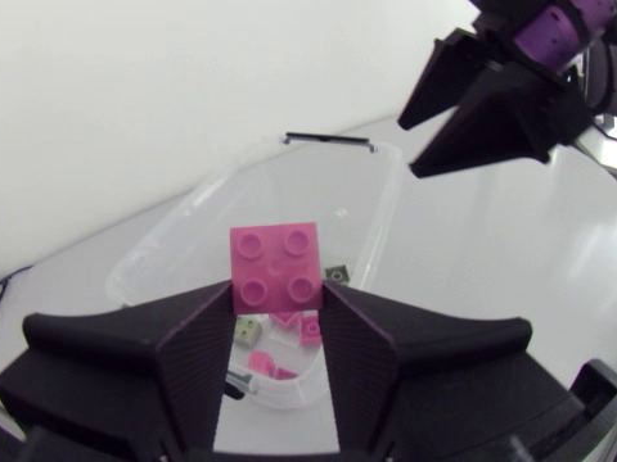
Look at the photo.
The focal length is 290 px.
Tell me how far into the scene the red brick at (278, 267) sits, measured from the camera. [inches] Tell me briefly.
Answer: From the viewpoint of this photo, the red brick at (278, 267) is 4.0 inches away.
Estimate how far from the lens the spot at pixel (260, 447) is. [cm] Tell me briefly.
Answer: From where the picture was taken, the spot at pixel (260, 447) is about 24.1 centimetres away.
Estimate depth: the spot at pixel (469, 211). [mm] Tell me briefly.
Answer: From where the picture was taken, the spot at pixel (469, 211) is about 477 millimetres away.
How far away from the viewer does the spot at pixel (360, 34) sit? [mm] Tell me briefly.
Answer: In this image, the depth of the spot at pixel (360, 34) is roughly 621 millimetres.
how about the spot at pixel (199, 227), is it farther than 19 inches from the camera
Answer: Nope
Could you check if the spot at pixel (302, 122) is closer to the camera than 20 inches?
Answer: Nope
